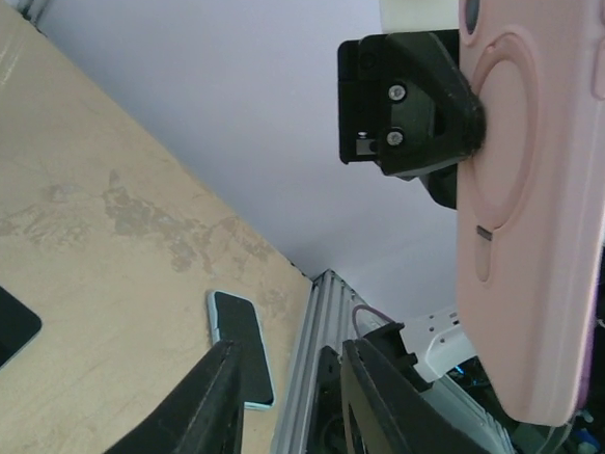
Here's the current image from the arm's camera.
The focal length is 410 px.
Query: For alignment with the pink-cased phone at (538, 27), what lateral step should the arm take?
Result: right by 6 centimeters
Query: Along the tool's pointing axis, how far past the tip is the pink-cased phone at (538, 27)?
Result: 3 centimeters
